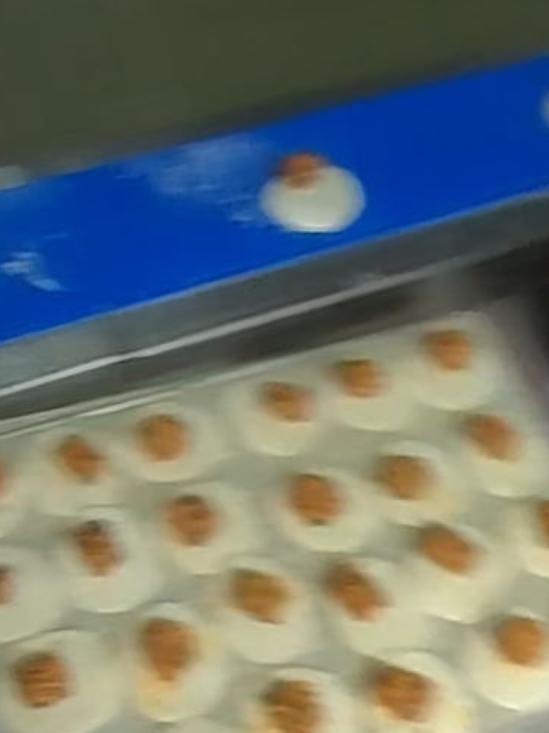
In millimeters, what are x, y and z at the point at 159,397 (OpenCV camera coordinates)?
(-113, 30, 879)

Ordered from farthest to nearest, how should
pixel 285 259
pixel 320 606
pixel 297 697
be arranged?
pixel 285 259 > pixel 320 606 > pixel 297 697

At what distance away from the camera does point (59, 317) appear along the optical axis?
35.48 inches

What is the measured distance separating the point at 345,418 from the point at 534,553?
0.698 ft

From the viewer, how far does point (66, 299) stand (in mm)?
915

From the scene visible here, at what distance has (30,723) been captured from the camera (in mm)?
676

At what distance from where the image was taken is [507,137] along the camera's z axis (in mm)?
1164

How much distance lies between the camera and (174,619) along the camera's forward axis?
73.2 cm

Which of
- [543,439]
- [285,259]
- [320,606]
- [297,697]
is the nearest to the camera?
[297,697]

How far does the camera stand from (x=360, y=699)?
71.6cm

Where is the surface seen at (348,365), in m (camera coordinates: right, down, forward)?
(0.072, 0.000, 0.902)

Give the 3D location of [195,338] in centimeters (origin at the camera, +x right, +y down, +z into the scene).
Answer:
(-8.1, -2.8, 92.6)

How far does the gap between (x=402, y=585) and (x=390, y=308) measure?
322mm

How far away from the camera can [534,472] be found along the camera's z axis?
2.878 ft

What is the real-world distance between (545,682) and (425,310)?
40.9 cm

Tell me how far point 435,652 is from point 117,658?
26.9 centimetres

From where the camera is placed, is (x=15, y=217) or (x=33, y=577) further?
(x=15, y=217)

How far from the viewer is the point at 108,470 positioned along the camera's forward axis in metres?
0.80

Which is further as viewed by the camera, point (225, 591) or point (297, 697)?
point (225, 591)

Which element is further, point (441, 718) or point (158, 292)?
point (158, 292)

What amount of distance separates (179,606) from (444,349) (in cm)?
38.4

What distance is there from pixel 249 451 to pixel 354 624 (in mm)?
200

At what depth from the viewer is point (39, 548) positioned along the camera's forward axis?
750mm
